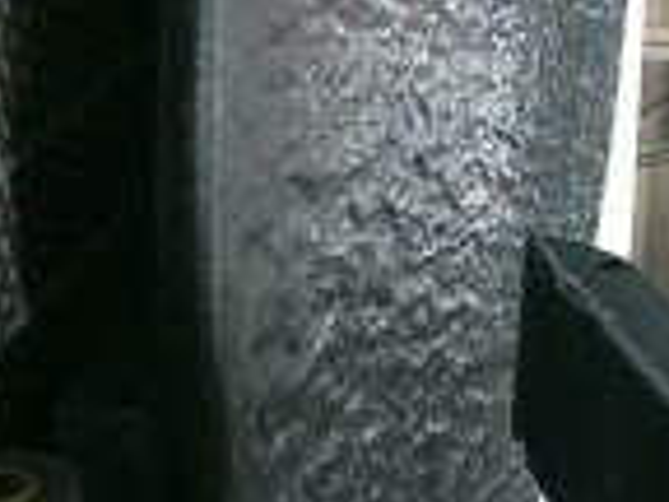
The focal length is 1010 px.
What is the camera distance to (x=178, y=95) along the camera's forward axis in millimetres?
64

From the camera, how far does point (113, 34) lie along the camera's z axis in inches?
3.55

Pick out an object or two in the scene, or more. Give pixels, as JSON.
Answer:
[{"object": "plate", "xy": [397, 160]}]

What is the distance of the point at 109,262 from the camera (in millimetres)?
84

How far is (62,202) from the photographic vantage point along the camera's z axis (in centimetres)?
8.7

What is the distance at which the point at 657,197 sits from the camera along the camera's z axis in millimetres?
1902

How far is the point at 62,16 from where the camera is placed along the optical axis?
0.273 ft

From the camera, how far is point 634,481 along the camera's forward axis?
0.252 feet
